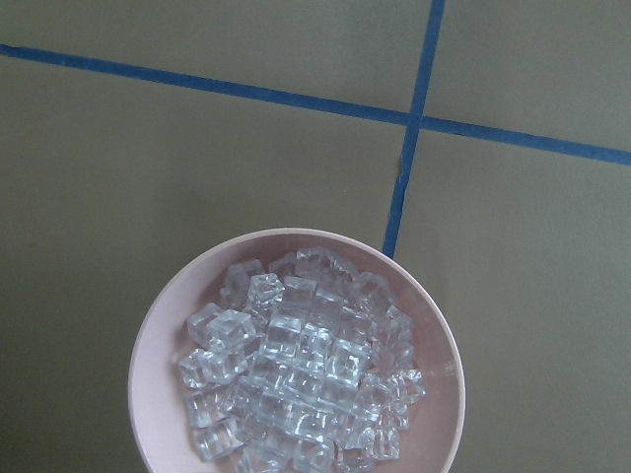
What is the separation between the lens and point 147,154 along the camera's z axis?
1.230 ft

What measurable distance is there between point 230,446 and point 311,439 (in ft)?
0.19

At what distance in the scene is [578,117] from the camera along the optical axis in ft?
1.16

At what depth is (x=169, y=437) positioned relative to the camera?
0.30 metres

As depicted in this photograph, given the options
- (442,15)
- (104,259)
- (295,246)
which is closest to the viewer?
(295,246)

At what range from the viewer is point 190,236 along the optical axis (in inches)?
14.76

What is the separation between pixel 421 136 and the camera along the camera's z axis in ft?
1.18

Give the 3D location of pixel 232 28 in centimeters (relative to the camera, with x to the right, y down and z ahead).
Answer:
(-6.8, -16.7, 36.7)

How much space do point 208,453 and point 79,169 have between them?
248 millimetres

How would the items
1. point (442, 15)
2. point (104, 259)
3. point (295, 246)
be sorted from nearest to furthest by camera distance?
point (295, 246)
point (442, 15)
point (104, 259)

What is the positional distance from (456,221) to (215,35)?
0.24m

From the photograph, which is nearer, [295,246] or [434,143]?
[295,246]

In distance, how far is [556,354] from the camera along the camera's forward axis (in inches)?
14.19

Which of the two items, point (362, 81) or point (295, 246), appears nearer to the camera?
point (295, 246)

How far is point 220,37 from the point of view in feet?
1.21

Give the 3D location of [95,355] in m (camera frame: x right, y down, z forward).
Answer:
(-0.186, 0.101, 0.383)

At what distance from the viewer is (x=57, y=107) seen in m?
0.38

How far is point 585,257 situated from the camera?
0.36 meters

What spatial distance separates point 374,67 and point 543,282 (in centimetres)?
21.6

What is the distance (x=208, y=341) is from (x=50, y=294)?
16.4cm

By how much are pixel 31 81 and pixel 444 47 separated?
0.34 m

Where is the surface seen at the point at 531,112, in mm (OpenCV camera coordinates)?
(168, -95, 355)

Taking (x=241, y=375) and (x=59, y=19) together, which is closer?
(x=241, y=375)
